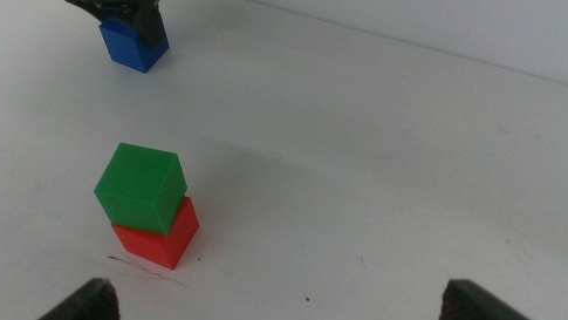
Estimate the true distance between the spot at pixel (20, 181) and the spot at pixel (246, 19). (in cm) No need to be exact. 34 centimetres
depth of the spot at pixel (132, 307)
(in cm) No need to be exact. 45 centimetres
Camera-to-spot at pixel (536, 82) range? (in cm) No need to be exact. 60 centimetres
